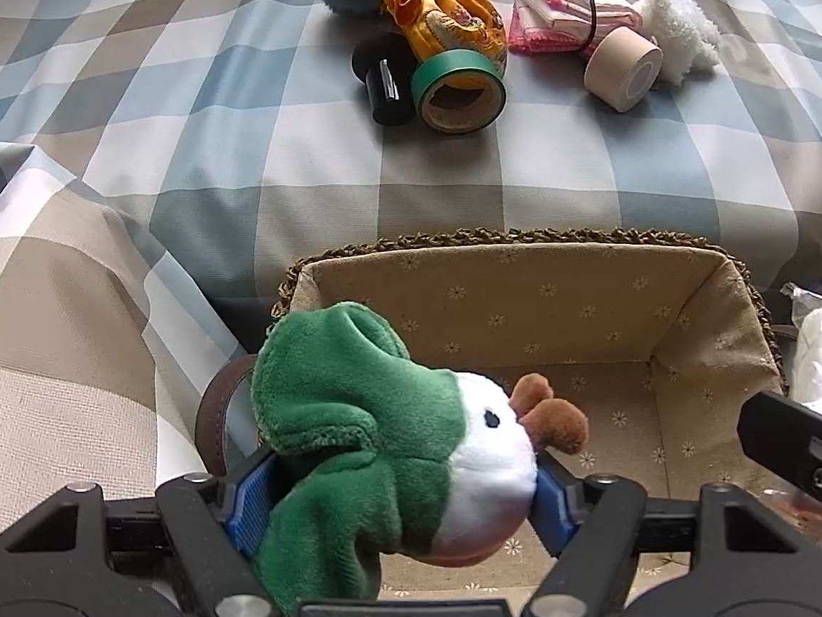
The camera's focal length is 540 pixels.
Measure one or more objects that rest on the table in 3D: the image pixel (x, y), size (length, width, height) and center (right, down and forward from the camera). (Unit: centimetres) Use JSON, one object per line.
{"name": "green tape roll", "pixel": [459, 91], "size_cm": [4.8, 1.7, 4.7], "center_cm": [2.5, -11.1, 26.5]}

